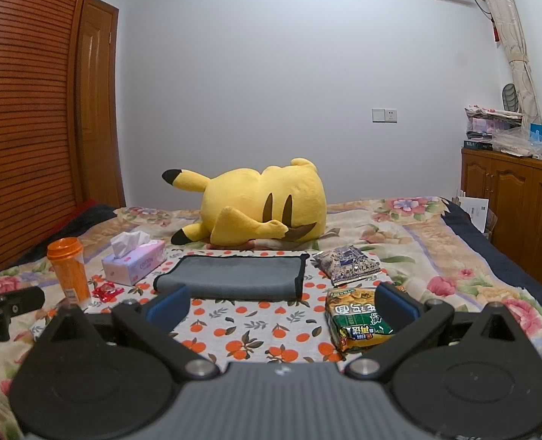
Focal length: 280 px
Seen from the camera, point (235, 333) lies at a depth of 41.6 centimeters.
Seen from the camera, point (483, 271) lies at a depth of 53.2 centimeters.
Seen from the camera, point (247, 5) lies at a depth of 156.8 centimeters.
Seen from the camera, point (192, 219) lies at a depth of 112.9 centimeters.
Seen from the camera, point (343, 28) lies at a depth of 153.8 centimeters.
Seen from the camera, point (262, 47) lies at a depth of 165.6 centimeters.
